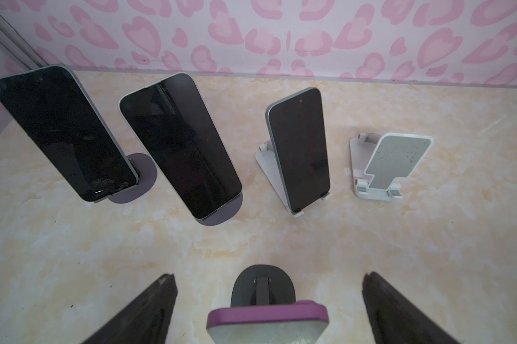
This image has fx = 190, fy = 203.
Along the line the hand is pointing, how far ahead of the fingertips does the phone at (46, 101) lie?
Options: 0.155 metres | 0.545 metres | 0.291 metres | 1.021 metres
0.155 metres
From the fingertips, how would one move along the gripper's axes to arrive at the black stand at (264, 286)?
Options: left: 0.005 metres, up: 0.136 metres, forward: 0.094 metres | left: 0.005 metres, down: 0.136 metres, forward: 0.094 metres
left: 0.005 metres, down: 0.136 metres, forward: 0.094 metres
Lateral offset direction of the phone at (46, 101) relative to the TCP: left or right?
Options: right | left
left
